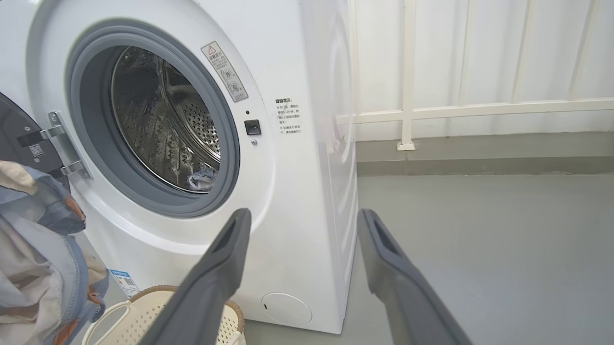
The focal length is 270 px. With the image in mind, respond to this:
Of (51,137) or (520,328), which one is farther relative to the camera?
(520,328)

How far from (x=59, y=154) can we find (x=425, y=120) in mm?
1236

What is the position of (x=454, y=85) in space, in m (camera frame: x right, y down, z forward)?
(0.574, -0.337, 1.059)

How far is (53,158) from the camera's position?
46.6cm

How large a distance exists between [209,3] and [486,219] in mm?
888

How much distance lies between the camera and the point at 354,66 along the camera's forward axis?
42.45 inches

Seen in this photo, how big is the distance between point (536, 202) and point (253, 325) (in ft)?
2.964

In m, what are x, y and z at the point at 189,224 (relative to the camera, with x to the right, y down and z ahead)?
(-0.231, 0.102, 0.521)

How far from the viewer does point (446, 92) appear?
1077 millimetres

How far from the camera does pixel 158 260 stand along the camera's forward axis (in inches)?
22.49

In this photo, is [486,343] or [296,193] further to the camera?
[486,343]

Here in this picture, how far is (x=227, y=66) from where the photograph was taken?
0.354 metres

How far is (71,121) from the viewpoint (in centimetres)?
46.8

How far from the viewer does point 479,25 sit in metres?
0.954

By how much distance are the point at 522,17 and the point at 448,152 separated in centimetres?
52.1

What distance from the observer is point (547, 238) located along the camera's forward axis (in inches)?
27.83

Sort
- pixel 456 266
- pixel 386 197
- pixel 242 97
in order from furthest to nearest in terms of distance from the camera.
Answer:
pixel 386 197
pixel 456 266
pixel 242 97

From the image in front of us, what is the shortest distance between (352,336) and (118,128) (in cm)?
65.7

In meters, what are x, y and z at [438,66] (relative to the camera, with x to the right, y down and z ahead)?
(0.501, -0.405, 1.039)

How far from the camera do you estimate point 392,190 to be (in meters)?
1.034

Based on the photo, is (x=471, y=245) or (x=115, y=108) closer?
(x=115, y=108)

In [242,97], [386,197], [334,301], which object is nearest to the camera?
[242,97]

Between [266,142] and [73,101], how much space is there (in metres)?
0.364
